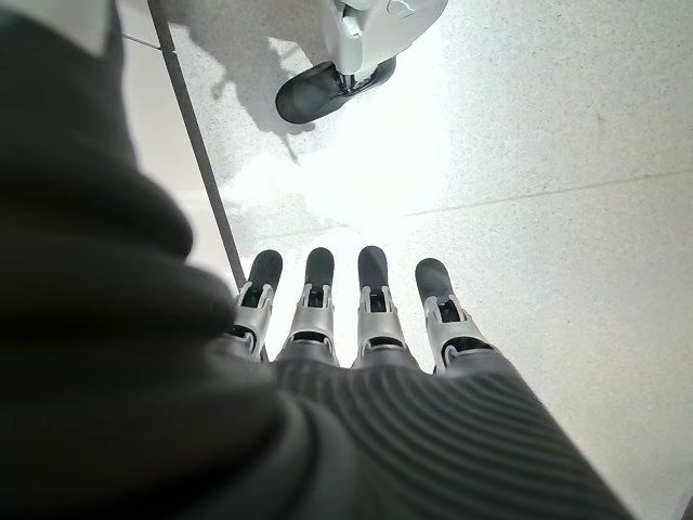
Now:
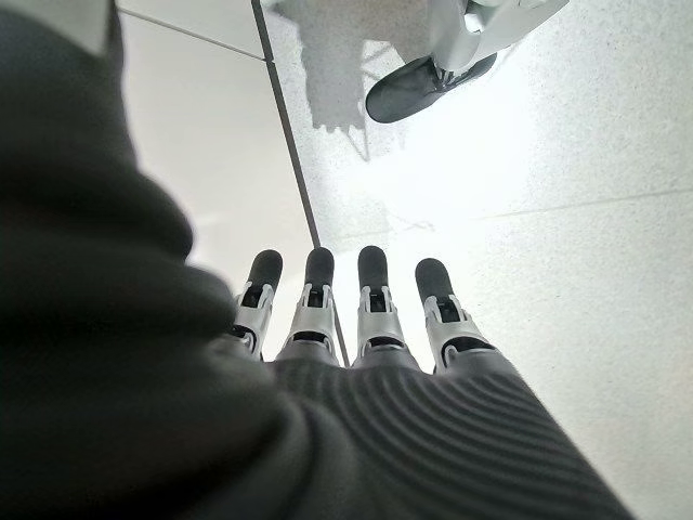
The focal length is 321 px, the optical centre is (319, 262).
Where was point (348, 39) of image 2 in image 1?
[254, 36]
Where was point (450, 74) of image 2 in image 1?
[352, 78]
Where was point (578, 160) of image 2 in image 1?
[468, 166]
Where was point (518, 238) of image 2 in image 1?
[421, 237]
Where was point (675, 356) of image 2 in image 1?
[554, 335]
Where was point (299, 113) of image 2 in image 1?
[206, 109]
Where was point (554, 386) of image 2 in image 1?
hidden
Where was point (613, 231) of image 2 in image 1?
[498, 228]
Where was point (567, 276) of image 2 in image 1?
[464, 270]
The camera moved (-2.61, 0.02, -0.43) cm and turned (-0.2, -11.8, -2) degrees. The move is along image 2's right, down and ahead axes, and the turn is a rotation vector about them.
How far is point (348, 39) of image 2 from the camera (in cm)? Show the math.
Match in image 1: (254, 36)
Lens distortion: small
Corrected for the turn = (254, 36) rotated by (0.2, 11.8, 2) degrees = (329, 37)
Disparity in x = 329 - 348 = -19 px
Pixels from centre = 329 - 319 = 10 px
Depth = (focal length × move right - pixels from centre × move ahead) / disparity = (321 × (-2.61) - 10 × (-0.43)) / (-19) = (-837.81 - (-4.3)) / (-19) = -833.51 / (-19) = 43.9 cm
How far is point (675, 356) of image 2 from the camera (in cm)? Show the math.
Match in image 1: (554, 335)
Lens distortion: too large to triangulate
Depth ≈ 49.9 cm
